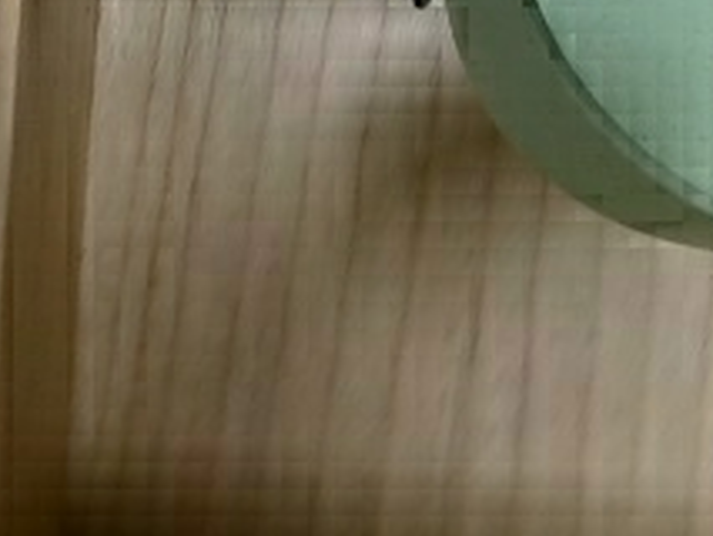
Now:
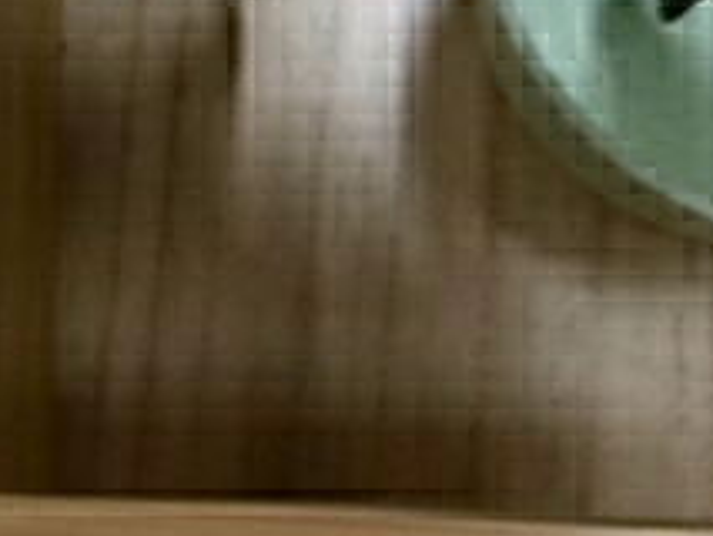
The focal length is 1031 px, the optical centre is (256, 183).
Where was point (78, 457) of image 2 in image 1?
[79, 504]
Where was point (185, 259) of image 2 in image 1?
[148, 390]
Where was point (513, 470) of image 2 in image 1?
[330, 525]
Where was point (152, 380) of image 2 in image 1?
[124, 461]
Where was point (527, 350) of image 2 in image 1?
[343, 456]
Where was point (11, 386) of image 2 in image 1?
[46, 472]
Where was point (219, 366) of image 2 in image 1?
[164, 455]
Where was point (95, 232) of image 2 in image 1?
[94, 370]
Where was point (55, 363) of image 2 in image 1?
[67, 447]
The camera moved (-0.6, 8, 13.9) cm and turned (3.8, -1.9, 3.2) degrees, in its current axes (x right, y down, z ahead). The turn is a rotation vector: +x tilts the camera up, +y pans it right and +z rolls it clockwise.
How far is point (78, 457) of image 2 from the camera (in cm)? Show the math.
In image 1: (79, 504)
Lens distortion: small
Without the rotation = (79, 504) rotated by (-3.8, 1.9, -3.2) degrees = (131, 588)
Parallax in y = 588 - 457 = 131 px
Pixels from centre = 588 - 183 = 405 px
Depth = (focal length · move down - pixels from centre · move ahead) / parallax = (1031 · 8 - 405 · 13.9) / 131 = (8248 - 5629.5) / 131 = 2618.5 / 131 = 20.0 cm
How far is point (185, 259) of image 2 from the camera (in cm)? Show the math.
In image 1: (148, 390)
Lens distortion: small
Without the rotation = (148, 390) rotated by (-3.8, 1.9, -3.2) degrees = (195, 466)
Parallax in y = 466 - 259 = 207 px
Pixels from centre = 466 - 183 = 283 px
Depth = (focal length · move down - pixels from centre · move ahead) / parallax = (1031 · 8 - 283 · 13.9) / 207 = (8248 - 3933.7) / 207 = 4314.3 / 207 = 20.8 cm
